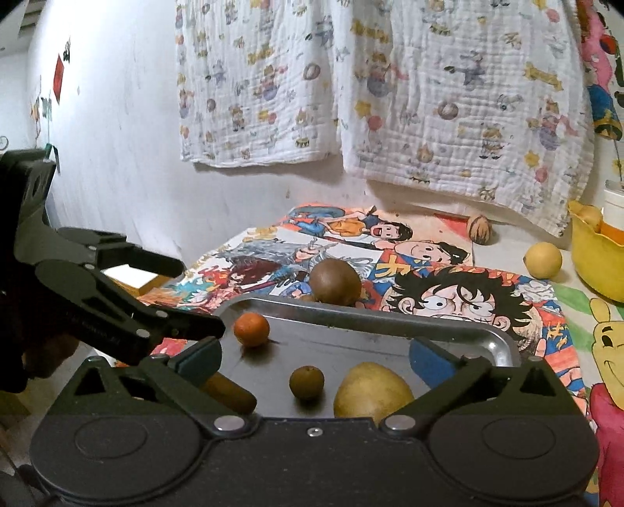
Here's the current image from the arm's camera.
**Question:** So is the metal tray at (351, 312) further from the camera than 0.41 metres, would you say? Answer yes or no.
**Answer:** No.

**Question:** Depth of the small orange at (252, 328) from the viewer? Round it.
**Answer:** I'd say 26 centimetres.

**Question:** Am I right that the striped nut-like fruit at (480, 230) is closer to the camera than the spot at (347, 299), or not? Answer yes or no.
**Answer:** No.

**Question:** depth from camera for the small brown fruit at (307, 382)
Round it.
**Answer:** Roughly 21 centimetres.

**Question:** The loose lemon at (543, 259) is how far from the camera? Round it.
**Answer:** Depth: 32 centimetres.

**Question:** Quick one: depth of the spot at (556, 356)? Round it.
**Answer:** Approximately 21 centimetres.

